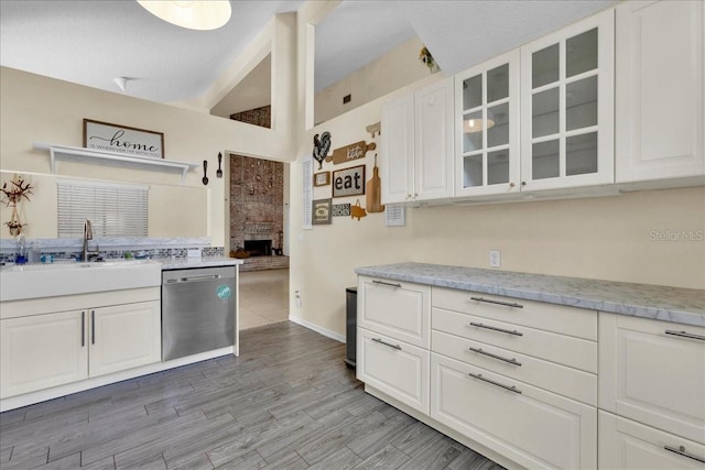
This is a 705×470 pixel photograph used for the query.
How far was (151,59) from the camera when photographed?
4.48 m

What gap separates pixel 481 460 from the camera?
1.69 m

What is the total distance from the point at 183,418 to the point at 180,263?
4.17 ft

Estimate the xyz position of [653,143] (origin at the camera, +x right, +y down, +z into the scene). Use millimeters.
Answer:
(1300, -395, 1359)

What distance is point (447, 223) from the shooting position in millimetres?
2527

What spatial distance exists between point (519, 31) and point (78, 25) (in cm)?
438

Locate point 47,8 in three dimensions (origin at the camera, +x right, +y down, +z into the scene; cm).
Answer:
(-296, -220, 306)

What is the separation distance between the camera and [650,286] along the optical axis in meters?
1.60

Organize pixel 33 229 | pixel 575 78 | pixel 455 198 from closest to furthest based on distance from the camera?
pixel 575 78
pixel 455 198
pixel 33 229

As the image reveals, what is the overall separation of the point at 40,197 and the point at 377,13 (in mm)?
4123

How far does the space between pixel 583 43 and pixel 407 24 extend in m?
3.32

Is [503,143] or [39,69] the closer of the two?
[503,143]

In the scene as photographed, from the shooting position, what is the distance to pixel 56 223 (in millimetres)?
2727

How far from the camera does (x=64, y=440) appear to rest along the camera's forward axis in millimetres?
1825

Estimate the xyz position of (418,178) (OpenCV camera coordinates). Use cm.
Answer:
(47, -41, 227)

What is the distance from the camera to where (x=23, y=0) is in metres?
2.91

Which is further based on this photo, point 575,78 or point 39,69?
point 39,69

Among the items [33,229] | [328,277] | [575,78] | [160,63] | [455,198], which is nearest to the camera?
[575,78]

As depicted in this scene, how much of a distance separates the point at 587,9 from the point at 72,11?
447cm

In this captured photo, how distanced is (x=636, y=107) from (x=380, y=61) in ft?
14.6

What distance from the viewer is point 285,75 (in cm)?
423

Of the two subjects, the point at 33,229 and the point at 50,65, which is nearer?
the point at 33,229

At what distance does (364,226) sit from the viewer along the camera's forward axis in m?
3.26
